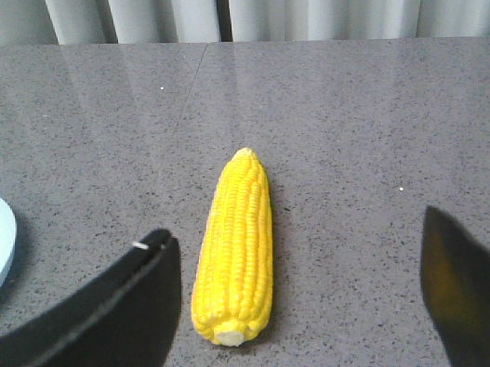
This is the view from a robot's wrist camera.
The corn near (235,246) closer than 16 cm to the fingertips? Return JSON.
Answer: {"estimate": false}
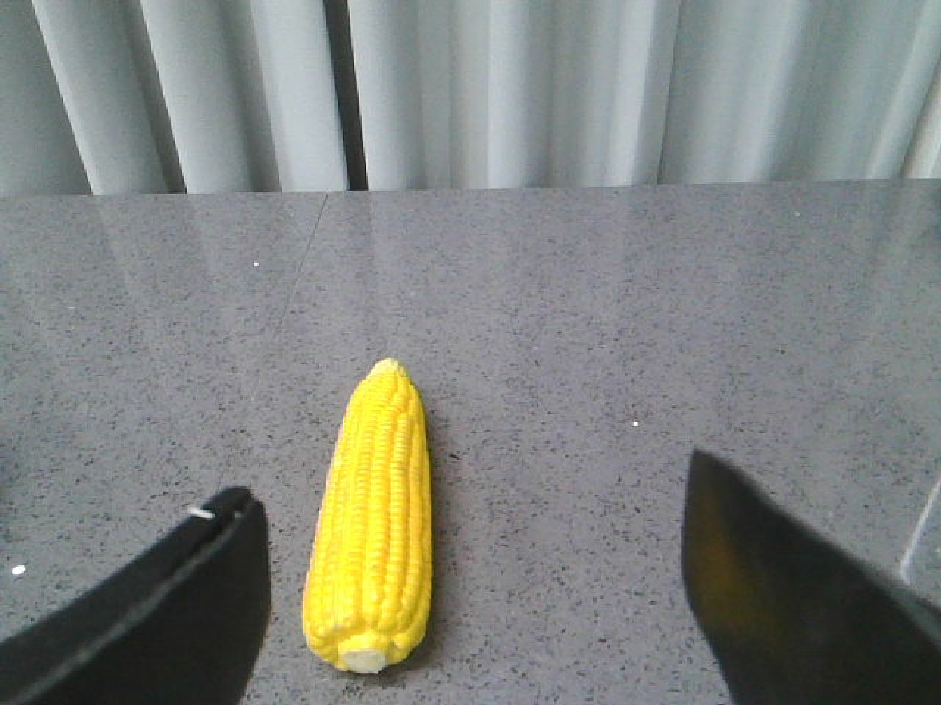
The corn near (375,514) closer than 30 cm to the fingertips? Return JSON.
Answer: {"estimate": true}
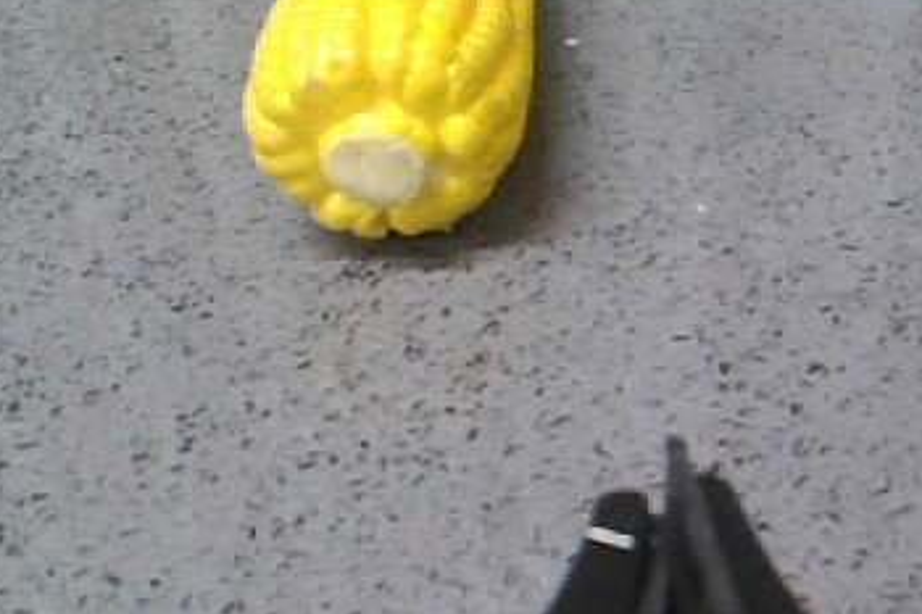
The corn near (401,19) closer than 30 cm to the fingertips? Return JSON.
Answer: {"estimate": true}
